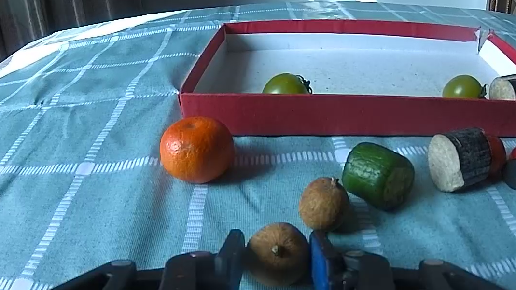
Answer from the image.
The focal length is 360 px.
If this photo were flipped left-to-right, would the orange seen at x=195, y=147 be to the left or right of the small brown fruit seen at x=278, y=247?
right
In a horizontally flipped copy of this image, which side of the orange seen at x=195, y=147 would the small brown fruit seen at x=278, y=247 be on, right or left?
left
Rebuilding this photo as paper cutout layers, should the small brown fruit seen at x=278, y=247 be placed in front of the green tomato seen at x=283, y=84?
yes
